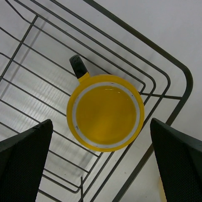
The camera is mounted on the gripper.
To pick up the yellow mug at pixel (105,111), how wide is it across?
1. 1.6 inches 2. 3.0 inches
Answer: 2. 3.0 inches
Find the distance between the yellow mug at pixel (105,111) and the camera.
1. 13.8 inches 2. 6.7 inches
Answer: 2. 6.7 inches
